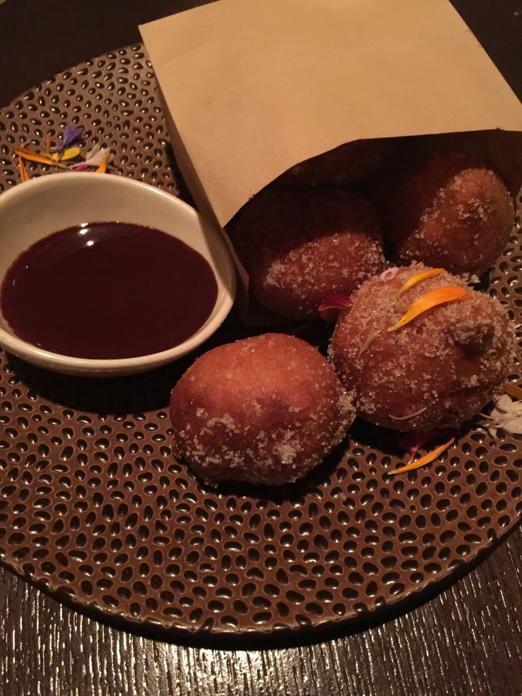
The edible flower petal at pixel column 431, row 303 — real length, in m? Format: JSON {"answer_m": 0.022}
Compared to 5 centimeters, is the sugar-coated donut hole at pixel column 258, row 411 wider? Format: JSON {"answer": false}
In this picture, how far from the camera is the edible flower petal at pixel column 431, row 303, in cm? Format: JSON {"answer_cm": 19.0}
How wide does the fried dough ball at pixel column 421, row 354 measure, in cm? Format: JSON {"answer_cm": 4.8}
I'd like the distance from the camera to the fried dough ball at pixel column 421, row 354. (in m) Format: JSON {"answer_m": 0.191}
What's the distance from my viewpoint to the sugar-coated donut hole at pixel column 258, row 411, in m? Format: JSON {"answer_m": 0.187}
